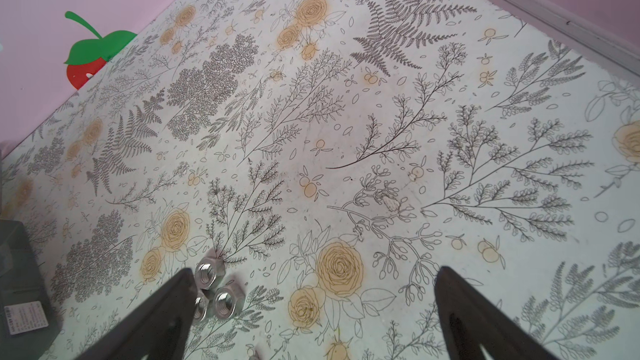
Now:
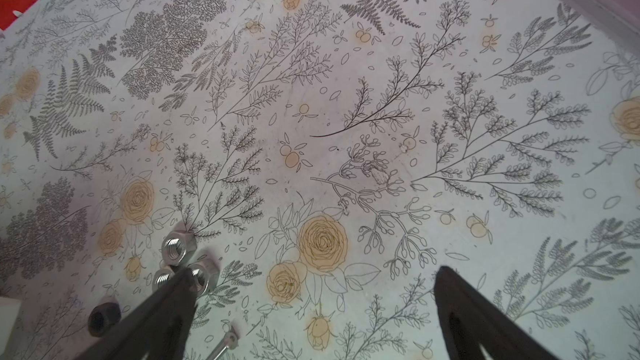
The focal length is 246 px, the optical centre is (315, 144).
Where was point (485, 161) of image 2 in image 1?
[492, 187]
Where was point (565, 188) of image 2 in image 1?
[575, 212]
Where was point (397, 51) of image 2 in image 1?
[401, 90]
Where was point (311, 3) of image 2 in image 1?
[325, 53]
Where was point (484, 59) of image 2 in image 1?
[482, 93]
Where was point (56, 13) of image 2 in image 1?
[119, 73]
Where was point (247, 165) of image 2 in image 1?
[270, 196]
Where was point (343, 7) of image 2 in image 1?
[352, 55]
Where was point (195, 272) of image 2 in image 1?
[223, 296]
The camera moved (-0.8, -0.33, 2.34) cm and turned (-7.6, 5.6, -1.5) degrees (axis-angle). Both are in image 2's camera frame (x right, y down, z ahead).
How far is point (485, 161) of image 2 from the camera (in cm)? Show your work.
Same point in image 1: (492, 187)
Lens distortion: small
Without the rotation = (492, 187) rotated by (7.6, -5.6, 1.5) degrees = (455, 156)
Parallax in x = 455 - 485 = -30 px
Pixels from centre = 455 - 315 = 140 px
Depth = (focal length * move right - pixels from centre * move ahead) / parallax = (246 * (-0.8) - 140 * 2.34) / (-30) = (-196.8 - 327.6) / (-30) = -524.4 / (-30) = 17.5 cm
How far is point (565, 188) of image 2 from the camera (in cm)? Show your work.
Same point in image 1: (575, 212)
Lens distortion: small
Without the rotation = (575, 212) rotated by (7.6, -5.6, 1.5) degrees = (522, 179)
Parallax in x = 522 - 565 = -43 px
Pixels from centre = 522 - 315 = 207 px
Depth = (focal length * move right - pixels from centre * move ahead) / parallax = (246 * (-0.8) - 207 * 2.34) / (-43) = (-196.8 - 484.38) / (-43) = -681.18 / (-43) = 15.8 cm
